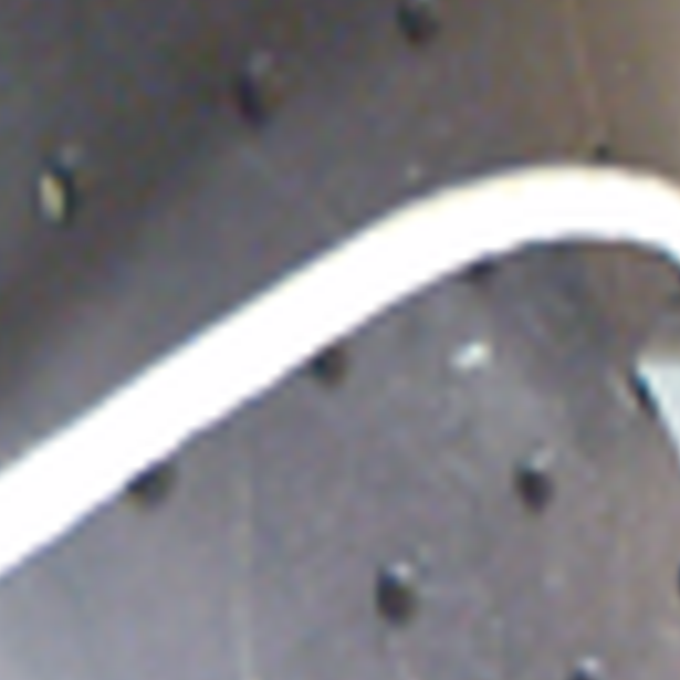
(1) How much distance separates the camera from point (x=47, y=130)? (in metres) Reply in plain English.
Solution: The z-distance from the camera to point (x=47, y=130) is 0.110 m.
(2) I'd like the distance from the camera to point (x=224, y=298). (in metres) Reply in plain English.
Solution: Point (x=224, y=298) appears at a camera distance of 0.119 m.
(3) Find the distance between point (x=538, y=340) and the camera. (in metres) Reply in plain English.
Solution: The depth of point (x=538, y=340) is 0.141 m.
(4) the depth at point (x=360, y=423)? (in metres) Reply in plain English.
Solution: Point (x=360, y=423) is at a depth of 0.128 m.
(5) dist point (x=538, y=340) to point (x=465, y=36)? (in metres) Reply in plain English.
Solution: Measured point to point, point (x=538, y=340) and point (x=465, y=36) are 0.031 m apart.
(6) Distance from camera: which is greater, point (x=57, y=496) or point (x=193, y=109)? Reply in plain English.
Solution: In terms of distance to the camera, between point (x=57, y=496) and point (x=193, y=109) the larger belongs to point (x=193, y=109).
